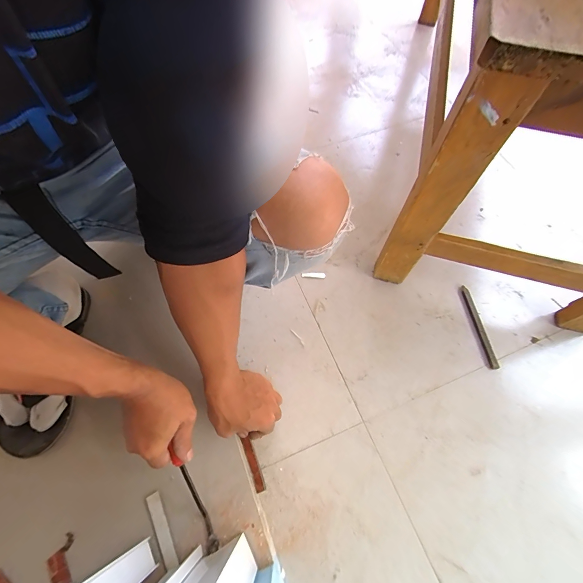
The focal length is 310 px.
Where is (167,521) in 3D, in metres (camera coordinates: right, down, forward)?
(-0.169, 0.312, 0.424)

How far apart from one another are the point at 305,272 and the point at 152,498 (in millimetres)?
435

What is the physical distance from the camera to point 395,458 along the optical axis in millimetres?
487

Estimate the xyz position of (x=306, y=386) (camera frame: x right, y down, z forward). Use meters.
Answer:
(0.026, 0.162, 0.530)

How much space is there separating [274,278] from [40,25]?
243 millimetres

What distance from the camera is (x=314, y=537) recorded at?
0.438 m

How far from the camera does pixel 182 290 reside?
0.293m

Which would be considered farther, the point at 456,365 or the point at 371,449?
the point at 456,365

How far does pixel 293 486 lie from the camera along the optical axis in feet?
1.529

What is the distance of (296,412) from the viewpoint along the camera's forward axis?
0.513m

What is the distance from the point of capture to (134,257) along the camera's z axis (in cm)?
57.1

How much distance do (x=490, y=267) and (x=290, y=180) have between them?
386 mm

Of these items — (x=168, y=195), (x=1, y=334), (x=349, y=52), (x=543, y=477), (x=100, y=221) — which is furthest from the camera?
(x=349, y=52)

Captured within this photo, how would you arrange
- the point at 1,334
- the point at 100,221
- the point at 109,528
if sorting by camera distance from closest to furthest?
the point at 1,334 → the point at 100,221 → the point at 109,528

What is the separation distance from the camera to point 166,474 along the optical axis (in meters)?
0.446

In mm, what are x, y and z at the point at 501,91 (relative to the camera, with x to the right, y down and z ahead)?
(179, -170, 266)

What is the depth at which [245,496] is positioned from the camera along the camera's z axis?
1.440ft

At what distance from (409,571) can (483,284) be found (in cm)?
48.6

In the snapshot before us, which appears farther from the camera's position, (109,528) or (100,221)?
(109,528)

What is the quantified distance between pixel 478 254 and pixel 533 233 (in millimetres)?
288

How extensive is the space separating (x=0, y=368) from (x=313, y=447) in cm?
40.4

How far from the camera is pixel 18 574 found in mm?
407
